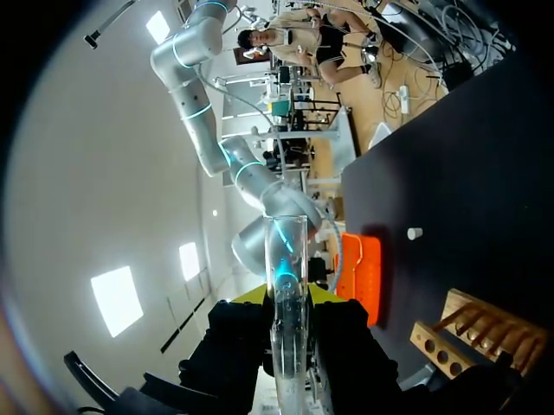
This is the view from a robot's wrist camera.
The surface at (167, 199) is how far from the camera, in meters? around 2.37 m
Compute the depth of the surface at (370, 164) in camera coordinates. Use meters. around 0.46 m
Which of these two is further from the camera: the surface at (140, 264), the surface at (225, 214)? the surface at (225, 214)
which is deeper the surface at (168, 117) or the surface at (313, 181) the surface at (168, 117)
Distance of the surface at (205, 214) from the lens, in meters? around 3.67 m
What is the true 3D distance from the surface at (167, 199) to the surface at (313, 181), in meters? around 2.16 m
